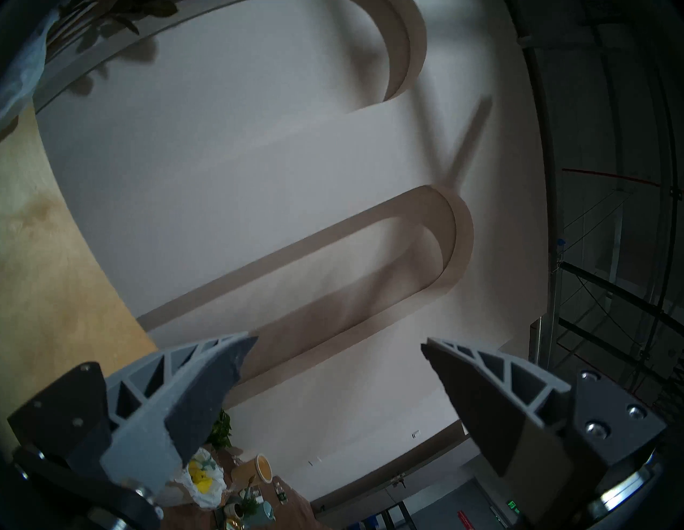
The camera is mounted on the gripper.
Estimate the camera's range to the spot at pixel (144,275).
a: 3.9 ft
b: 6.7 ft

a

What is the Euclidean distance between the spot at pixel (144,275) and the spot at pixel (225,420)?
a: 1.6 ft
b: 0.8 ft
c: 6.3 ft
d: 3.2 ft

d

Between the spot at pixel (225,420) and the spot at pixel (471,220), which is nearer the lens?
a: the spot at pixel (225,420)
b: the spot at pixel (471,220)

a

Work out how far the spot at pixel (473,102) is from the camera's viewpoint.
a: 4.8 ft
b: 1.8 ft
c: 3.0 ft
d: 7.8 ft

a

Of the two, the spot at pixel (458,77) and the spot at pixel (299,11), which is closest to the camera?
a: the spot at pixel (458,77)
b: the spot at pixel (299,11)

b

